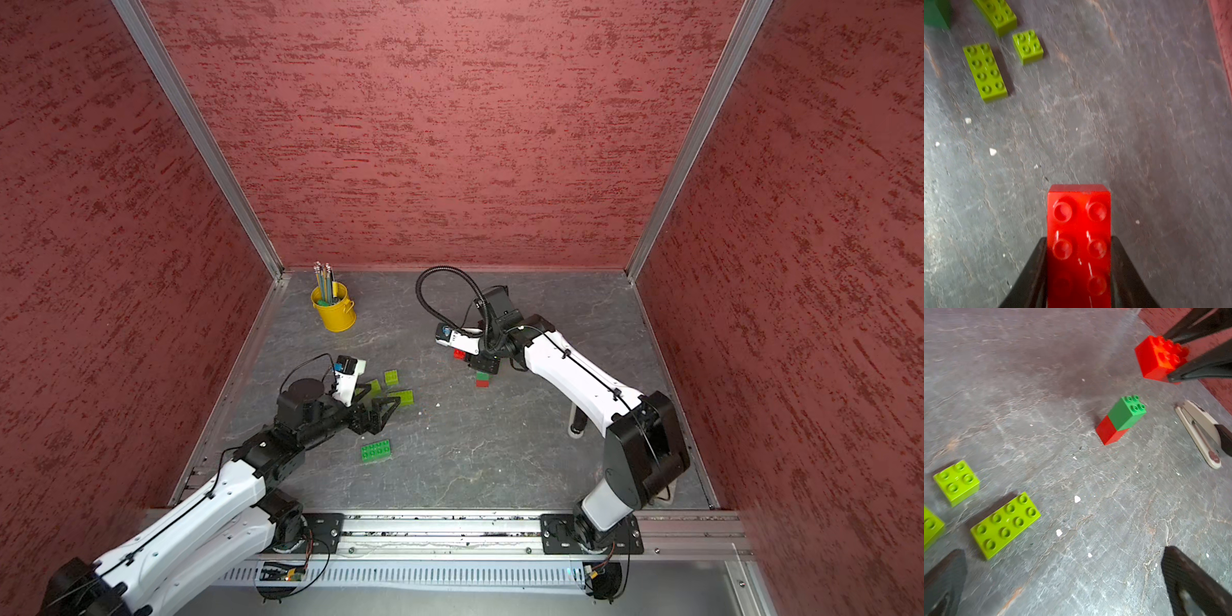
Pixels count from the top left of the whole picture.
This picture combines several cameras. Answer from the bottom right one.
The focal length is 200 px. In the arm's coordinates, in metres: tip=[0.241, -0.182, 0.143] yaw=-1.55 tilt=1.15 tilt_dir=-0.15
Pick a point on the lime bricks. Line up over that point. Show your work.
Lime bricks: pixel (1005, 524)
Where the gripper would land: (1016, 582)
Gap right in the image ≈ -0.021 m
Gap up in the image ≈ 0.043 m
Image right, in the arm's axes = (cos(yaw), sin(yaw)) = (cos(-1.55), sin(-1.55)) = (0.021, -1.000)
Image up, in the arm's axes = (-sin(yaw), cos(yaw)) = (1.000, 0.021)
Move = gap right × image right + gap up × image up = -0.021 × (0.021, -1.000) + 0.043 × (1.000, 0.021) = (0.043, 0.022) m
Target = tip + move = (0.241, -0.182) + (0.043, 0.022) = (0.284, -0.160) m
Distance to move = √(0.043² + 0.022²) = 0.048 m
Lined up already (within 0.02 m)? 0.048 ≥ 0.02, so no
